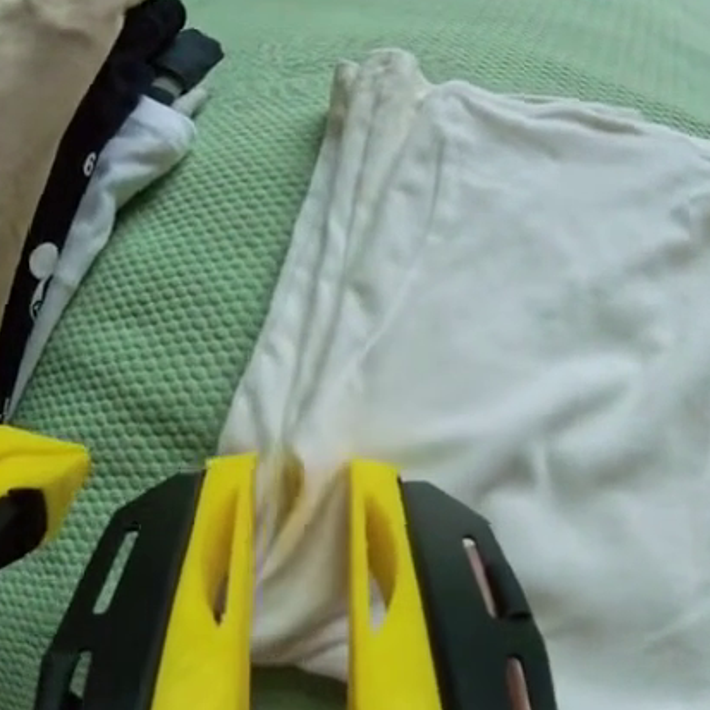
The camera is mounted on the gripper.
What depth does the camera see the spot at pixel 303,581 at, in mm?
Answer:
approximately 152mm
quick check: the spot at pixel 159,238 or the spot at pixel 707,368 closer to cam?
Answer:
the spot at pixel 707,368
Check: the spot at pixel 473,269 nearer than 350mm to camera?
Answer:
yep
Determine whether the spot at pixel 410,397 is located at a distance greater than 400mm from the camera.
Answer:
nope
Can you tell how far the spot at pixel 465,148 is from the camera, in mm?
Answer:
approximately 227mm
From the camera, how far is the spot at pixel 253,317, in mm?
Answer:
approximately 221mm
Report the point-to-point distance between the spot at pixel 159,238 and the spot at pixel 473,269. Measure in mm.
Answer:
approximately 165mm
